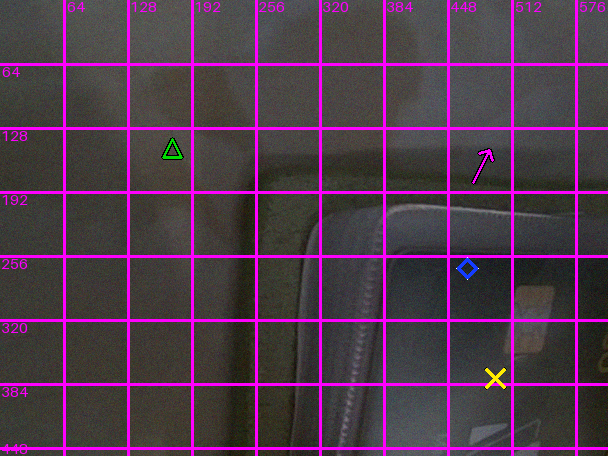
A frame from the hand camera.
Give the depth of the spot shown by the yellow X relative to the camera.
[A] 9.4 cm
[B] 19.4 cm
[A] 9.4 cm

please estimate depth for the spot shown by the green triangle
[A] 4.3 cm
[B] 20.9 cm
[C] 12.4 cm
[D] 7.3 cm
[D] 7.3 cm

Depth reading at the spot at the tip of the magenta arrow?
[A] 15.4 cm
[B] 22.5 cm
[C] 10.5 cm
[C] 10.5 cm

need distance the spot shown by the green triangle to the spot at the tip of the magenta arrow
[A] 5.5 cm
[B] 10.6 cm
[A] 5.5 cm

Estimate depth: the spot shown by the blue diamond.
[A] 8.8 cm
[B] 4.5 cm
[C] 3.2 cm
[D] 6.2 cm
[A] 8.8 cm

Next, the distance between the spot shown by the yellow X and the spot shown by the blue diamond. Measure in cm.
1.9 cm

